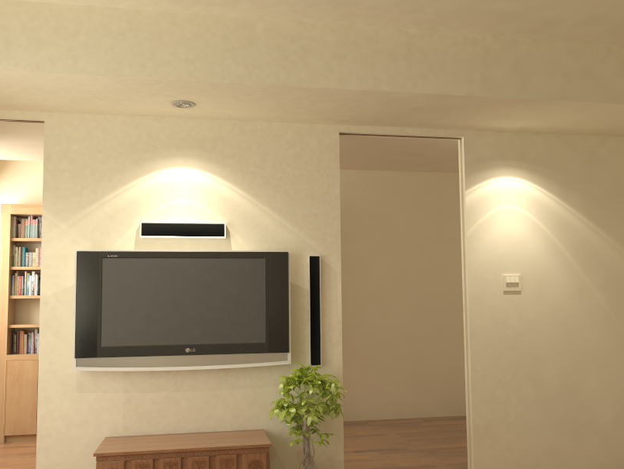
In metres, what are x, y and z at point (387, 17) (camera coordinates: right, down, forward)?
(0.45, -1.28, 4.08)

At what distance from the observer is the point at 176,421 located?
4520 millimetres

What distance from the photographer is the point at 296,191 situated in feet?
15.8

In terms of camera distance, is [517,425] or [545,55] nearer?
[545,55]

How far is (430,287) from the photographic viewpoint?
828cm

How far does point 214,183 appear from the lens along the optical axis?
4.74m

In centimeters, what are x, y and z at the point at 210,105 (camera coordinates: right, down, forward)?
(-65, -83, 447)

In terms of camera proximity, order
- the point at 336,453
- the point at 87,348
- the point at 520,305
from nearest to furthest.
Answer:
the point at 87,348 → the point at 336,453 → the point at 520,305

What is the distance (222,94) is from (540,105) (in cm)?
205

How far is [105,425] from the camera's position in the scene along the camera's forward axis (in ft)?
14.6

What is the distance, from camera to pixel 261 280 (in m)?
4.60

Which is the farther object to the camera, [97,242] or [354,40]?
[97,242]

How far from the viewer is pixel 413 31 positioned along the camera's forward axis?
4.25 m

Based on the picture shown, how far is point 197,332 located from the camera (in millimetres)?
4492

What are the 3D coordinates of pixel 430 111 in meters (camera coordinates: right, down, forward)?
(0.80, -0.83, 4.59)

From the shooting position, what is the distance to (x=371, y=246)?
822cm

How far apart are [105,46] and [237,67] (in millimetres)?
734

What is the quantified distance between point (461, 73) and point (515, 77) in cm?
37

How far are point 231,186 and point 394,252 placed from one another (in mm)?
3870

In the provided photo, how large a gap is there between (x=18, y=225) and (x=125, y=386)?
12.1 ft

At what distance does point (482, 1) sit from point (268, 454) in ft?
9.53

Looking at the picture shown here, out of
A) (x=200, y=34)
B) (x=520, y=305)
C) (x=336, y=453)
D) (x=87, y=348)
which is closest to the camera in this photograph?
(x=200, y=34)

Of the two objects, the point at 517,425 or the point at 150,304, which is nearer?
the point at 150,304
